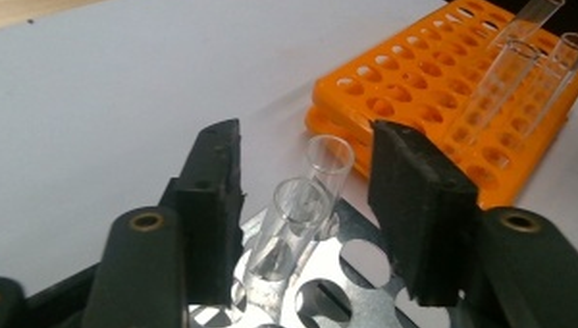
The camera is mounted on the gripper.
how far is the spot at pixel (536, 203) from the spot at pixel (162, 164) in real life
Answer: about 25.2 cm
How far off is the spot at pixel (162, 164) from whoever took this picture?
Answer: about 24.5 cm
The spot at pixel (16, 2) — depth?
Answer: about 34.3 cm
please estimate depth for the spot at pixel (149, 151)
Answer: about 24.8 cm
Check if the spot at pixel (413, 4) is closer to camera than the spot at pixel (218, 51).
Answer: nope
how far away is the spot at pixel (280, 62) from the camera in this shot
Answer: about 33.7 cm
